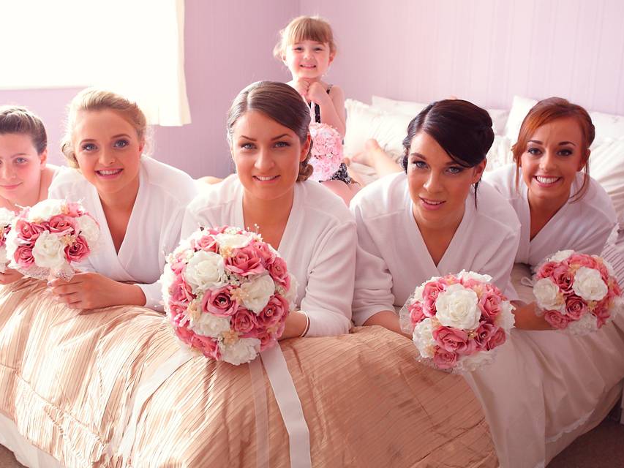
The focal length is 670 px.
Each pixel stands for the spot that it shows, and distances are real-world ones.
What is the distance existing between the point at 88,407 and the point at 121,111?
0.91 metres

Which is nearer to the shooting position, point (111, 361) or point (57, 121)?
point (111, 361)

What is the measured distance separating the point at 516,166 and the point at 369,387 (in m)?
1.11

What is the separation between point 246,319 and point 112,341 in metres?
0.47

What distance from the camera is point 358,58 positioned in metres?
4.55

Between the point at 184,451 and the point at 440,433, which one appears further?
the point at 440,433

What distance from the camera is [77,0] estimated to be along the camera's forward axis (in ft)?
12.6

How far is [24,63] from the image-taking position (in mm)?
3739

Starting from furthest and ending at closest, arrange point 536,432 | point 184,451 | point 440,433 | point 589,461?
point 589,461, point 536,432, point 440,433, point 184,451

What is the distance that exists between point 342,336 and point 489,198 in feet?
2.26

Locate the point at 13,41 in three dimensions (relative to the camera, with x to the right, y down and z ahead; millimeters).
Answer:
(-1657, -1070, 3686)

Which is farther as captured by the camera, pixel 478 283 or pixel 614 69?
pixel 614 69

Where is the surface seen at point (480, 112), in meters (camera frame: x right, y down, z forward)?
(0.46, -0.33, 1.83)

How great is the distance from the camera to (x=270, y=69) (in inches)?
193

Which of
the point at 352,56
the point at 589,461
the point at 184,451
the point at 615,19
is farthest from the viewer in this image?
the point at 352,56

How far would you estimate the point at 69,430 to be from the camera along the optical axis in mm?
1703

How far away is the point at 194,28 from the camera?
4.34 m

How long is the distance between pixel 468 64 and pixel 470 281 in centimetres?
262

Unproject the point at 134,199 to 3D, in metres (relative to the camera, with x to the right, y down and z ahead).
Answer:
(-0.58, -0.11, 2.19)

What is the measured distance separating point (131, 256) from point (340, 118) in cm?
166

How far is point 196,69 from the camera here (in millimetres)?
4427

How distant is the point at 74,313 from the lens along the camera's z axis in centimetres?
184

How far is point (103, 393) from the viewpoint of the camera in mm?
1640
